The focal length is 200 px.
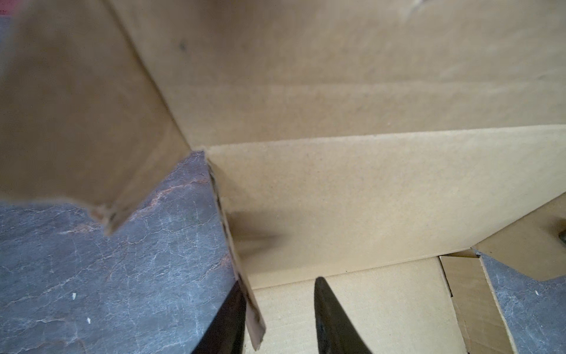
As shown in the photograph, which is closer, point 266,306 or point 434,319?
point 266,306

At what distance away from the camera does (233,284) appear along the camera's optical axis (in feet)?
0.774

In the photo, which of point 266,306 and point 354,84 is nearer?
point 354,84

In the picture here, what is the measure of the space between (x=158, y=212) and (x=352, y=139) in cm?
25.8

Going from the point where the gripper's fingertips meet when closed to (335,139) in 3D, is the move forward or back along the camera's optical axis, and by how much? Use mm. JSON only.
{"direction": "back", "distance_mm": 26}

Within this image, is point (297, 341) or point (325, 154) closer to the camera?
point (325, 154)

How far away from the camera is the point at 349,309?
0.238 metres

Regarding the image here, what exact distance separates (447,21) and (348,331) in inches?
3.17

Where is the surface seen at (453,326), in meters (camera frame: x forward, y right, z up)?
(0.252, 0.220, -0.179)

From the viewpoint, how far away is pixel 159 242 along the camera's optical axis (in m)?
0.238

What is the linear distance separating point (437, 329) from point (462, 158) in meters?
0.273

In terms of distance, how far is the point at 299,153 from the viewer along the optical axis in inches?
2.86

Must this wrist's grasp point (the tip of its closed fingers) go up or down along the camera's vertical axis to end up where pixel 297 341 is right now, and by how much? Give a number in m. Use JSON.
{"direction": "down", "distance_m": 0.123}

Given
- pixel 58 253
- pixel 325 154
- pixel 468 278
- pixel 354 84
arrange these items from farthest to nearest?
pixel 468 278, pixel 58 253, pixel 325 154, pixel 354 84

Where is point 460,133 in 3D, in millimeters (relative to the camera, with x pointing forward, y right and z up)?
(72, 65, 14)

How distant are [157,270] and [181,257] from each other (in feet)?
0.088

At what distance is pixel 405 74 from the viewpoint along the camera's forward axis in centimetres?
5.1

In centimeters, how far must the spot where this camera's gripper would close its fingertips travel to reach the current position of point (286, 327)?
17.2

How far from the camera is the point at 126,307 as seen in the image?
8.42 inches

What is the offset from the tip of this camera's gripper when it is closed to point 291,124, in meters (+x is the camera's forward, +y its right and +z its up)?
(-0.033, 0.004, 0.065)

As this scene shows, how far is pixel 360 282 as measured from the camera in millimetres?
250

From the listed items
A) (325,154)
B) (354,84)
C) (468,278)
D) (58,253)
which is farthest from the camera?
(468,278)

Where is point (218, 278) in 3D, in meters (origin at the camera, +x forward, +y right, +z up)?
(0.236, -0.073, -0.113)

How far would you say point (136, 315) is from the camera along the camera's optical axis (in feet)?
0.699

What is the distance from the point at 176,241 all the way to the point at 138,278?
51 mm

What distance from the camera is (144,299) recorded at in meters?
0.219

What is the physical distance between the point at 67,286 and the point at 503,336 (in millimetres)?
467
